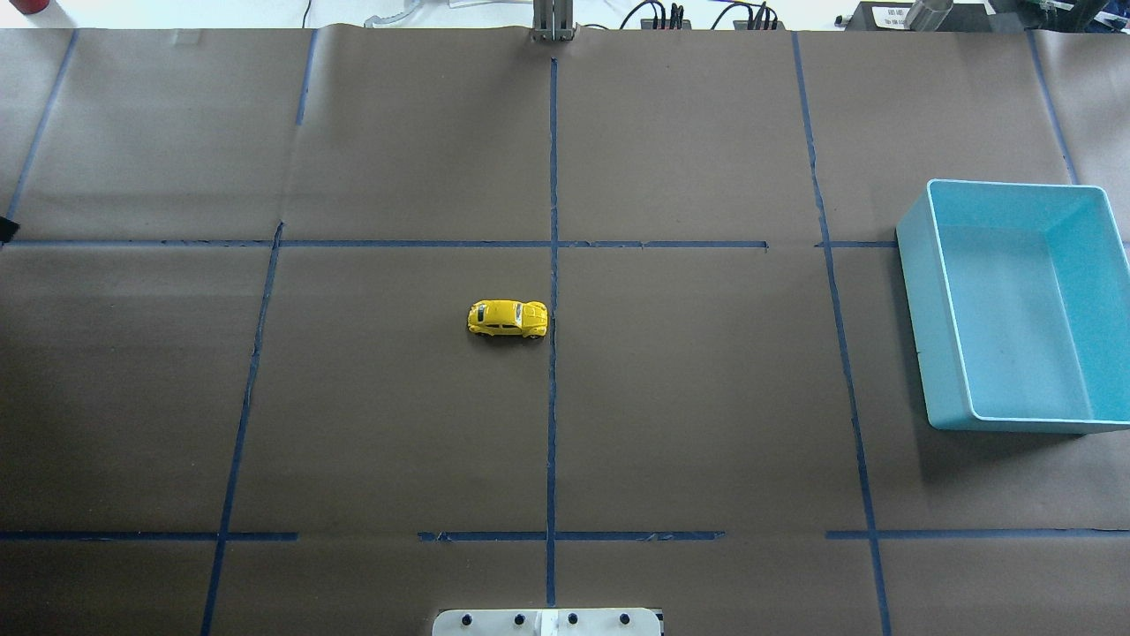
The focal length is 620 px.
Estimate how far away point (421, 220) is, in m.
0.908
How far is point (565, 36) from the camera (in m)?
1.016
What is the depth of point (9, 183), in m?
0.928
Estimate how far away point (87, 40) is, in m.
1.027
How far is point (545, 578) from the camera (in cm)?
73.9
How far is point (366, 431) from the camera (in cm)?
79.8
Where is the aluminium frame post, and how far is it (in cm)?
(553, 20), 99.1 cm
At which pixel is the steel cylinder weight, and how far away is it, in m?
(923, 15), 1.076 m
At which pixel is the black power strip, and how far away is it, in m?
(645, 16), 1.183 m
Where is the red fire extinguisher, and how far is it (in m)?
(25, 6), 1.168 m
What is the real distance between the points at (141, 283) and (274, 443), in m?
0.315
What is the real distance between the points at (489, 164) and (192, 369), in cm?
50.1
